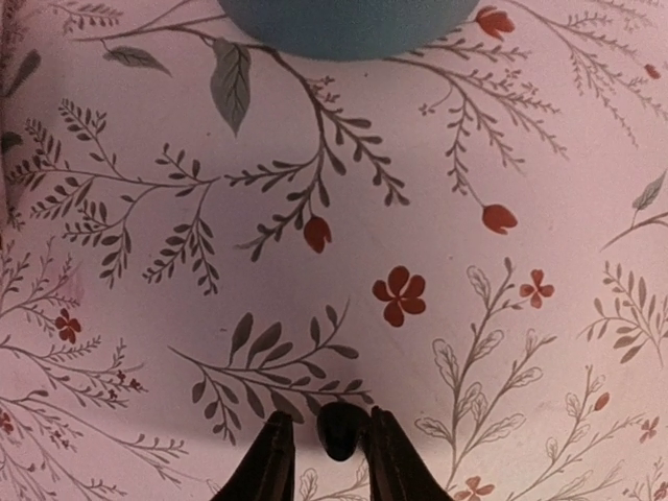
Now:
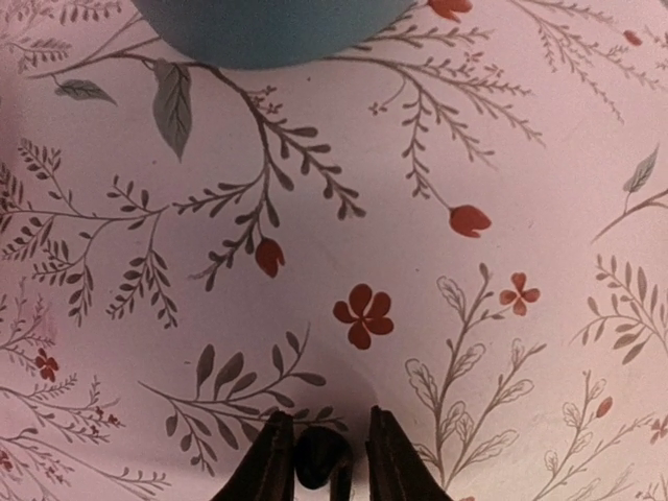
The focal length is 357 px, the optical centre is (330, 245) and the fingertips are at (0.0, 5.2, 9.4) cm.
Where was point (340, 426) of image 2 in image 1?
[367, 399]
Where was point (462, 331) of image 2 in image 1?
[485, 317]
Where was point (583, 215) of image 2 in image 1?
[596, 225]
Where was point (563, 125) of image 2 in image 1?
[585, 143]
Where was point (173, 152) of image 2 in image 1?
[229, 127]
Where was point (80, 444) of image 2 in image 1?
[94, 408]
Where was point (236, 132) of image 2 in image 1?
[294, 115]
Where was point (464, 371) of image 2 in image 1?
[484, 354]
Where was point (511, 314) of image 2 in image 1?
[529, 306]
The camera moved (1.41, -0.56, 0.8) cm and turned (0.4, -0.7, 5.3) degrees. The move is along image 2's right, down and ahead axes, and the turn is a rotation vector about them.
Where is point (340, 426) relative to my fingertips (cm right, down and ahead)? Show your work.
Match in image 1: (367, 399)
Lens distortion: large, but it mostly cancels out here
Corrected for the turn = (367, 399) rotated by (-0.4, 0.7, -5.3) degrees = (386, 398)
Disparity in x = 386 - 340 = 46 px
Pixels from centre = 386 - 330 = 56 px
Depth = (focal length × move right - pixels from centre × move ahead) / disparity = (357 × 1.41 - 56 × 0.8) / 46 = (503.37 - 44.8) / 46 = 458.57 / 46 = 10.0 cm
Right of the camera ≈ 0.3 cm
Down from the camera ≈ 5.5 cm
From the fingertips = (right, down, depth) - fingertips = (0.3, 5.5, 10.0) - (0.0, 5.2, 9.4) = (0.3, 0.3, 0.6) cm
If I closed now, would that point be between the fingertips? yes
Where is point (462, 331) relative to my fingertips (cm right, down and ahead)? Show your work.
Match in image 1: (485, 317)
Lens distortion: too large to triangulate
Estimated depth ≈ 9.3 cm
Right of the camera ≈ 3.7 cm
Down from the camera ≈ 2.4 cm
From the fingertips = (right, down, depth) - fingertips = (3.7, 2.4, 9.3) - (0.0, 5.2, 9.4) = (3.7, -2.8, -0.1) cm
If I closed now, would that point be between the fingertips? no
